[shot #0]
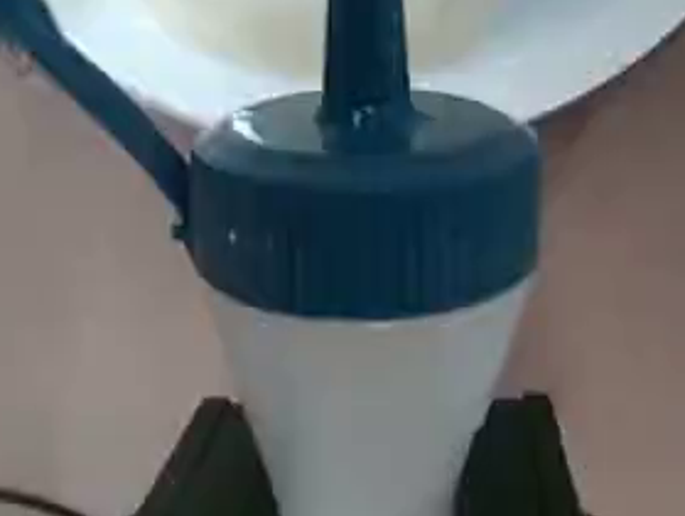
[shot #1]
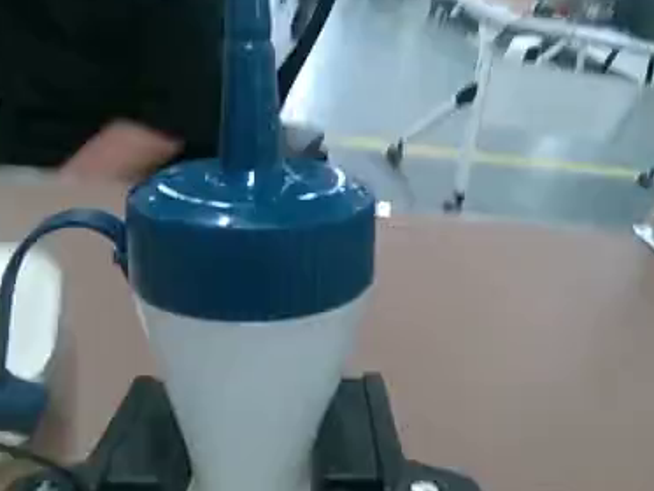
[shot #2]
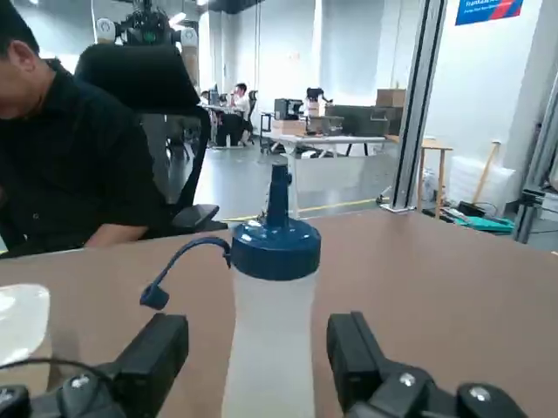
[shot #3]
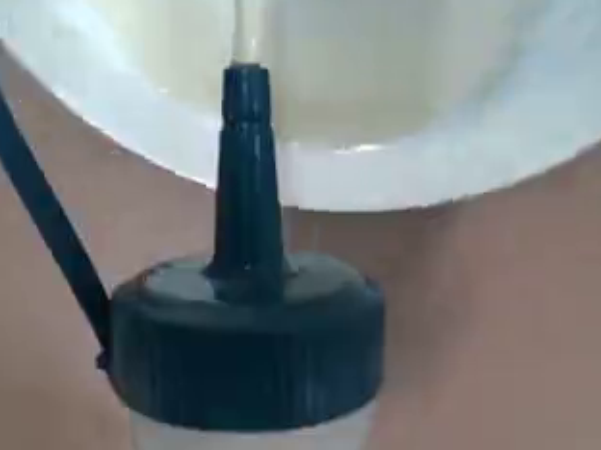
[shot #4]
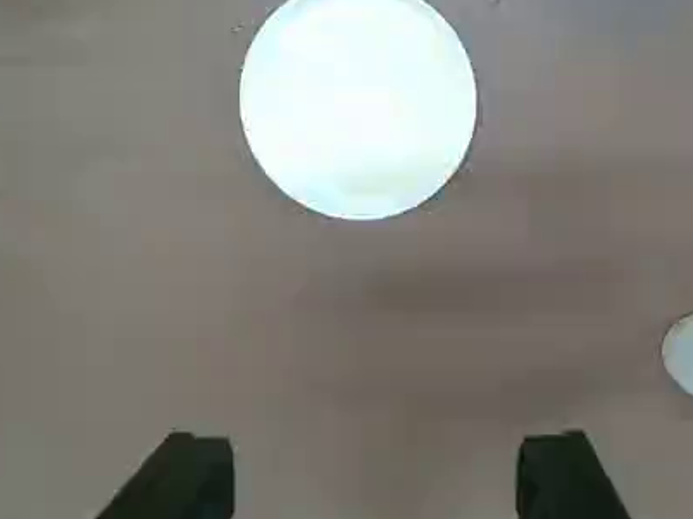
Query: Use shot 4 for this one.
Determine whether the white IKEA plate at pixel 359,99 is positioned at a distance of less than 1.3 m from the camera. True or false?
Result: true
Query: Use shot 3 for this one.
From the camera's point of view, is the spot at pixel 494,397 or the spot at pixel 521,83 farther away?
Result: spot at pixel 494,397
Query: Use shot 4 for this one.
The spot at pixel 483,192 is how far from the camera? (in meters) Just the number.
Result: 0.543
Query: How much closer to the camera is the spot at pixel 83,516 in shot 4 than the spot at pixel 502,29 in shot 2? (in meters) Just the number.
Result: 2.304
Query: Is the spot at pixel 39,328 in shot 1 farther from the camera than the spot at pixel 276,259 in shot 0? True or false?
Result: true
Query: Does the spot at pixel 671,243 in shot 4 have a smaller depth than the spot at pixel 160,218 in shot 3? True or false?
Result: false
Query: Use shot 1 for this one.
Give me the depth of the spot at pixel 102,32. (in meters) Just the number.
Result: 0.828
